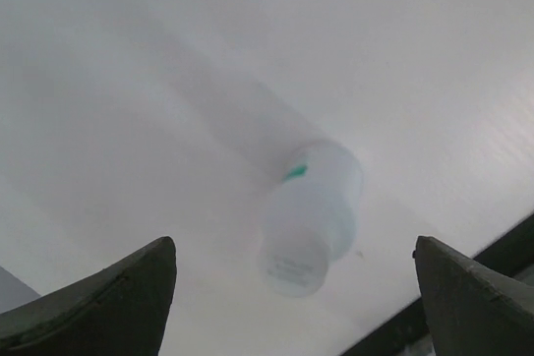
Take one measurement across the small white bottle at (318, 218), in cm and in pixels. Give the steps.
Physical size ≈ 4.3 cm
Edge pixels: (263, 212), (356, 223)
Size in pixels = √((356 - 263)² + (223 - 212)²) = 94 px
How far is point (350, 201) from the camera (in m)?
0.213
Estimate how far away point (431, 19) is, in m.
0.207
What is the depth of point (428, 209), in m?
0.251
